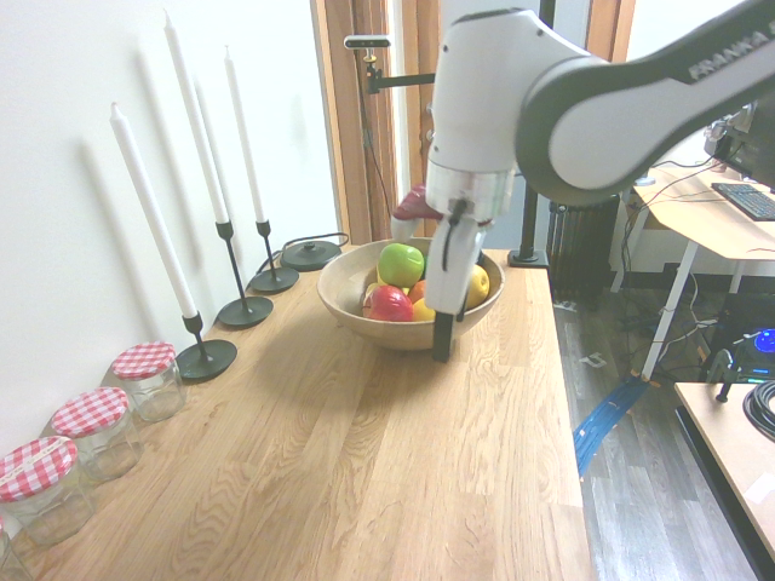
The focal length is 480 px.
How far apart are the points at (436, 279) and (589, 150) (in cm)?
17.3
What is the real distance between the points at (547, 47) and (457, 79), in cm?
8.0
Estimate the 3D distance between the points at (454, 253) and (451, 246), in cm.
1.2
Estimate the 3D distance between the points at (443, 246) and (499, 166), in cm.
9.2
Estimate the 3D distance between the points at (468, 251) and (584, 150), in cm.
13.6
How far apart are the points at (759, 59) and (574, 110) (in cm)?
11.5
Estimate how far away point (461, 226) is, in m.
0.462
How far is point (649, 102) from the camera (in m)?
0.322
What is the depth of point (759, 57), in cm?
30.7
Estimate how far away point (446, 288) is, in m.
0.450
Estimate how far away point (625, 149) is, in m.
0.332
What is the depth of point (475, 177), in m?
0.448
